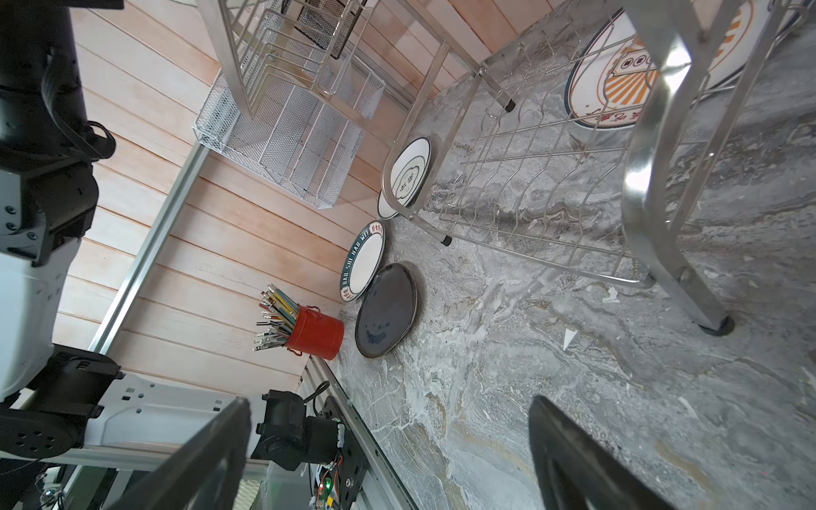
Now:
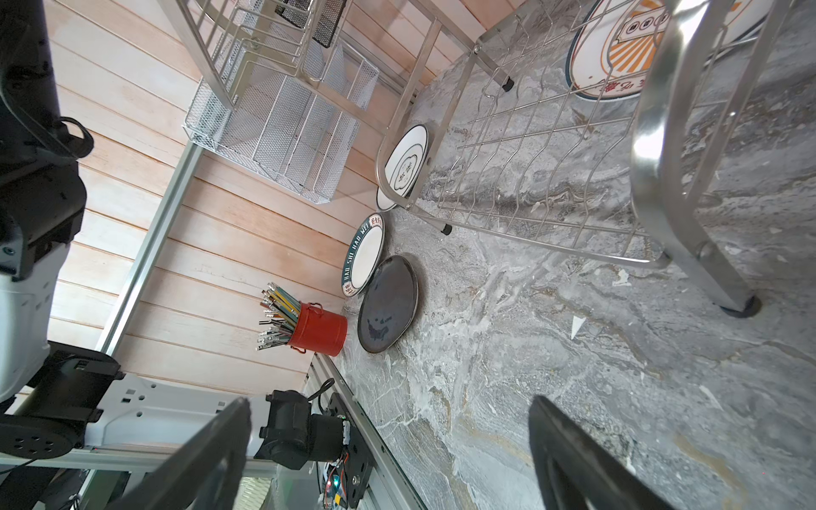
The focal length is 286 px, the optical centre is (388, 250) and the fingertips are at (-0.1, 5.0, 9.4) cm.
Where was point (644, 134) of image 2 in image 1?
[634, 171]
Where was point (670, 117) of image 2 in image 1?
[656, 159]
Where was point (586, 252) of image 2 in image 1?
[578, 270]
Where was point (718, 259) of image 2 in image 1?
[696, 283]
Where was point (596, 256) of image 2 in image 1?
[587, 274]
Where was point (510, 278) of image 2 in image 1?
[507, 290]
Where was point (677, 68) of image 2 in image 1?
[663, 118]
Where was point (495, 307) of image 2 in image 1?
[492, 317]
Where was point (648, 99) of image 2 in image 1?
[638, 141]
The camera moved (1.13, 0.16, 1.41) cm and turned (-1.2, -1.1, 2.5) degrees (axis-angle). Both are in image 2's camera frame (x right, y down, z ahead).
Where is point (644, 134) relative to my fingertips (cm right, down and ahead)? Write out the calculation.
Same point in image 1: (634, 171)
Lens distortion: small, but non-square pixels can throw off triangulation
Depth by eye ≈ 11.1 cm
Right of the camera ≈ 10.0 cm
Down from the camera ≈ -4.2 cm
Offset = (right, down, depth) − fingertips = (10.0, -4.2, 11.1) − (-0.1, 5.0, 9.4) = (10.1, -9.2, 1.7) cm
Between the fingers? no
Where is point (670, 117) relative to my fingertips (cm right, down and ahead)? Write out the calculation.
Same point in image 1: (656, 159)
Lens distortion: small, but non-square pixels can throw off triangulation
Depth by eye ≈ 10.5 cm
Right of the camera ≈ 10.4 cm
Down from the camera ≈ -4.6 cm
Offset = (right, down, depth) − fingertips = (10.4, -4.6, 10.5) − (-0.1, 5.0, 9.4) = (10.5, -9.6, 1.1) cm
Between the fingers? no
